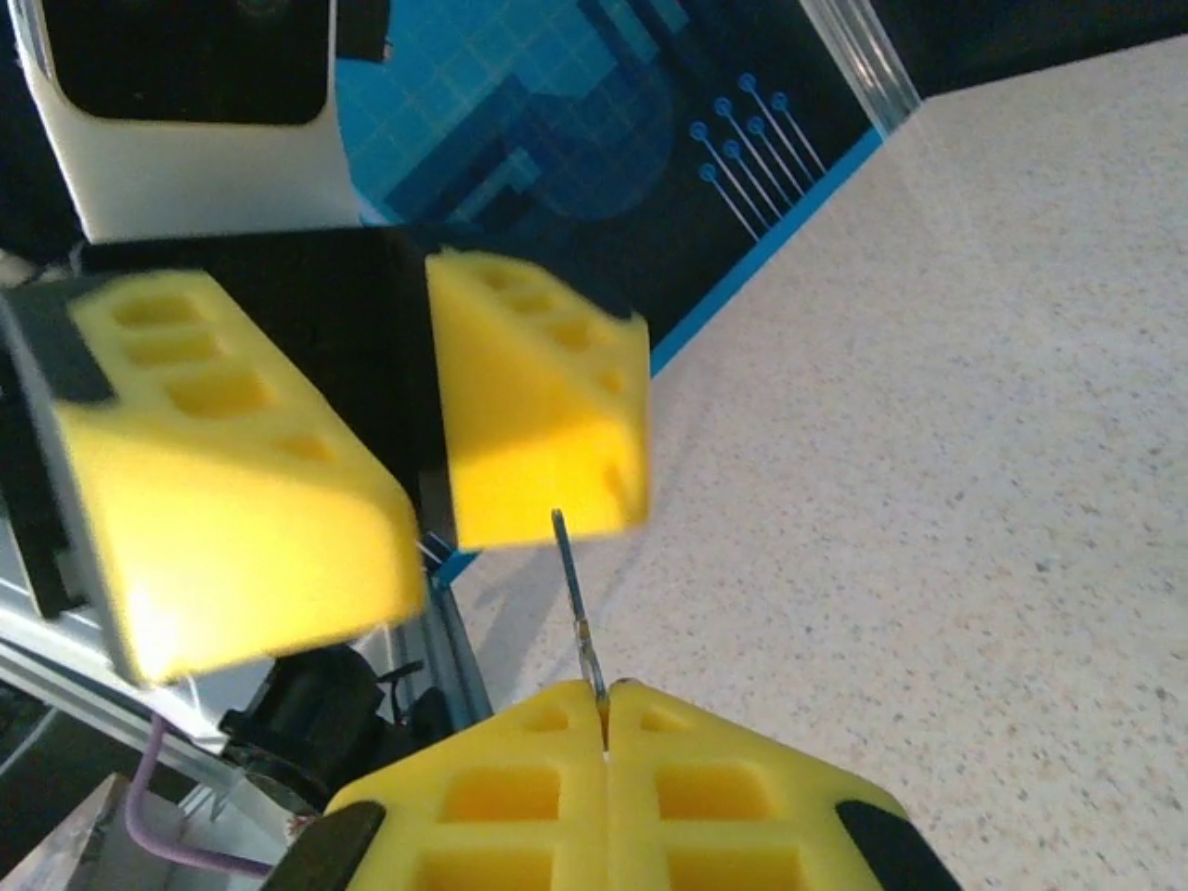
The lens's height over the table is twenty-nine centimetres.
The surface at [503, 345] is twenty-six centimetres above the table.
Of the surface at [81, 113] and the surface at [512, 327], the surface at [512, 327] is lower.
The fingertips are twenty-three centimetres off the table.
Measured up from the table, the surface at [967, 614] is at zero centimetres.
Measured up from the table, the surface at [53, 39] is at thirty-four centimetres.
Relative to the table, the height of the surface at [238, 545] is twenty-eight centimetres.
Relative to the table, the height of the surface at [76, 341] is thirty-one centimetres.
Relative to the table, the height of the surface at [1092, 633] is zero centimetres.
